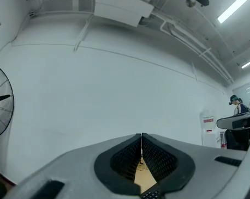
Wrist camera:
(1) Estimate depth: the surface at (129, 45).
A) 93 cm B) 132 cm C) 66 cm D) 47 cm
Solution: B)
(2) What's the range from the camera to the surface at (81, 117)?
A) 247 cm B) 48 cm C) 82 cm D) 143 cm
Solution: C)
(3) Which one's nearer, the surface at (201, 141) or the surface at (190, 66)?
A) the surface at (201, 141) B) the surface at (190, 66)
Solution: A)
